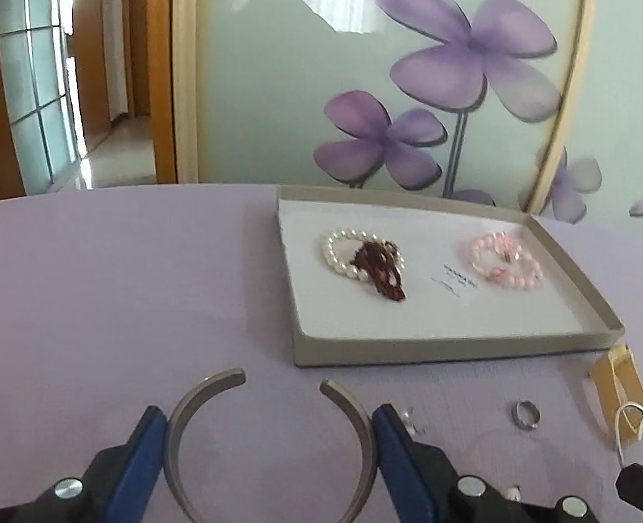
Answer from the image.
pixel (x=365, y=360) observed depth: 22cm.
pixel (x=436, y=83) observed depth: 68cm.
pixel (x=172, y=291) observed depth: 25cm.
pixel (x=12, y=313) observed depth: 21cm.
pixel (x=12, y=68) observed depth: 126cm.
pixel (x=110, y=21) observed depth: 255cm.
